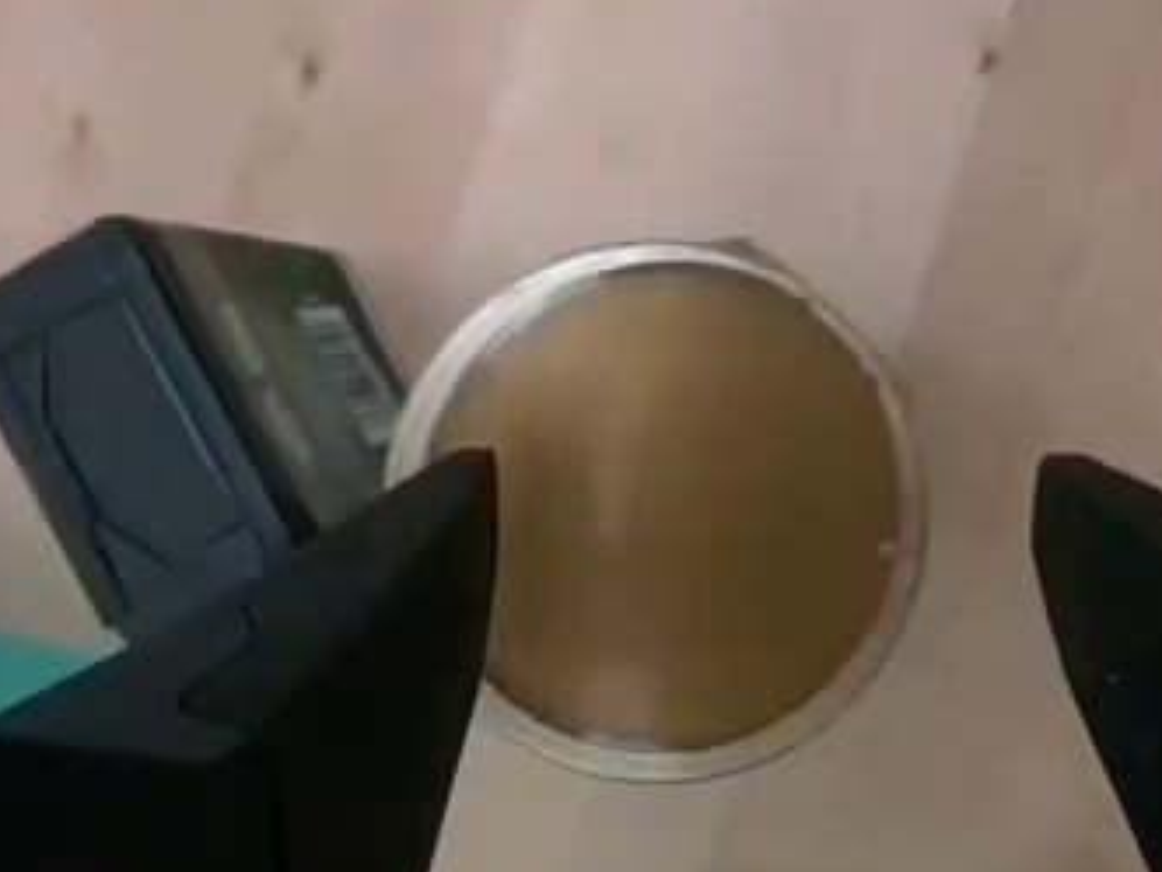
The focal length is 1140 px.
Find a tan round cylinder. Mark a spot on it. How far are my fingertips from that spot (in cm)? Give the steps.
Where the fingertips would meet: at (768, 520), depth ≈ 11.0 cm
Tan round cylinder: at (673, 411), depth ≈ 12.0 cm
Forward = object depth - fingertip depth = 12.0 - 11.0 = 1.0 cm
Right of the fingertips ≈ -0.9 cm
Down from the fingertips ≈ -1.0 cm
Distance = √(forward² + right² + down²) = √(1.0² + (-0.9)² + (-1.0)²) = 1.7 cm
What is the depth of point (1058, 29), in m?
0.223
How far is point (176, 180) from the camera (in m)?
0.233
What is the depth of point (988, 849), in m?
0.225
